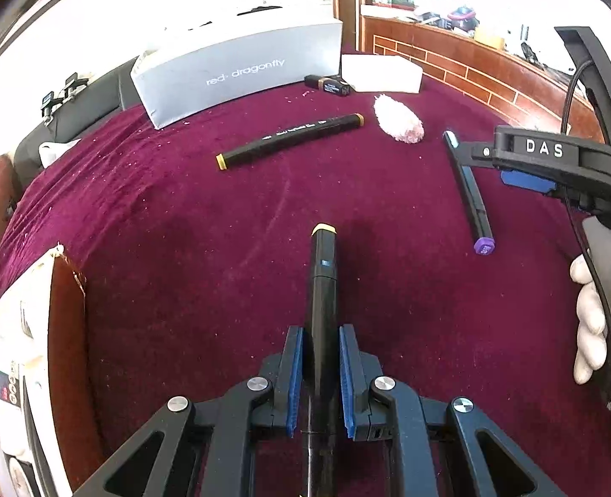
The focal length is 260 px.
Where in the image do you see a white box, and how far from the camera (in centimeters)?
[385,72], 28.5 centimeters

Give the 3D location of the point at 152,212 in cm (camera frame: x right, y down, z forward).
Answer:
(-13.0, -3.2, 19.3)

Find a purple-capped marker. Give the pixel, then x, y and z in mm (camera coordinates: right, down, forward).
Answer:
(471, 193), at (121, -43, 160)

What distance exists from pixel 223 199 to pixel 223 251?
0.164 ft

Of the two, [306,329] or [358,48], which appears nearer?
[306,329]

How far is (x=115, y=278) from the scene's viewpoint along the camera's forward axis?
0.157m

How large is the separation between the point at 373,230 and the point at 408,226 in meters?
0.024

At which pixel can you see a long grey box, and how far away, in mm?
(235, 75), 285 mm

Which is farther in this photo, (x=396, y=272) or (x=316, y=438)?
(x=396, y=272)

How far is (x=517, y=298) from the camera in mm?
122

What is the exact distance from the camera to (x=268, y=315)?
0.438ft

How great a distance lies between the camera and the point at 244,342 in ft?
0.412

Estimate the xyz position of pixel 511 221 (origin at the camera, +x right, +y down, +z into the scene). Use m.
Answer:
(0.162, -0.025, 0.159)

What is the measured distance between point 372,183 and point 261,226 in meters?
0.089

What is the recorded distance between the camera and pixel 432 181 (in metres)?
0.188

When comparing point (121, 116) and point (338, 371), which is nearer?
point (338, 371)

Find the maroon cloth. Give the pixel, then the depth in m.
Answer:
(168, 236), 0.175 m

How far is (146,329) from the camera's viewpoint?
0.435ft

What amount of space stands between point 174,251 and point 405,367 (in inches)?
6.33

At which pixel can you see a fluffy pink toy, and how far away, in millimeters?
[399, 119], 196 millimeters

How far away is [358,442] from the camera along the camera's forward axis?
91 mm

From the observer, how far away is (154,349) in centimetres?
12.5
